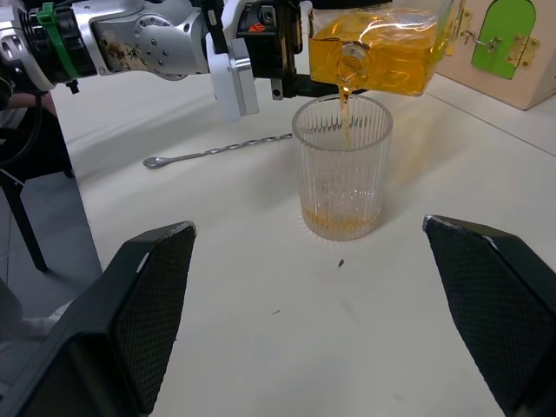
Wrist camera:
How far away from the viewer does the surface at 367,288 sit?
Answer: 246 mm, roughly.
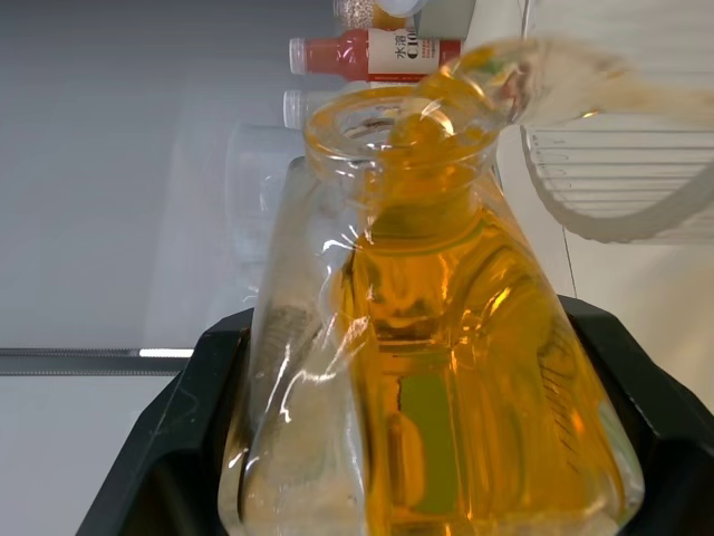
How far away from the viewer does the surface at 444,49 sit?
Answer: 493 mm, roughly.
